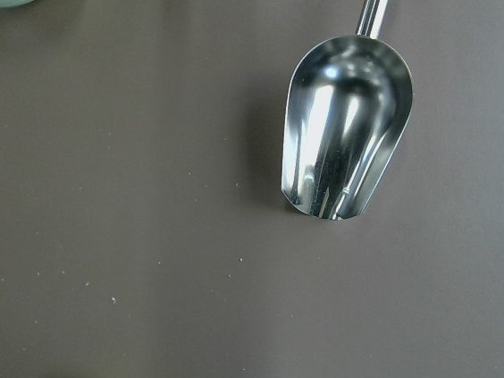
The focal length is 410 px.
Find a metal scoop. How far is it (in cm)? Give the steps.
Position in the image: (346, 127)
Edges: (292, 79), (412, 90)
Span in pixels = √((412 − 292)² + (90 − 79)²) = 121 px
Real span ≈ 9.4 cm
Depth = focal length × real span ÷ span in pixels = 410 × 9.4 ÷ 121 = 31.9 cm
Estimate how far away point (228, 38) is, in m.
0.380
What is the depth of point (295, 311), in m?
0.340
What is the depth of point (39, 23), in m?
0.394
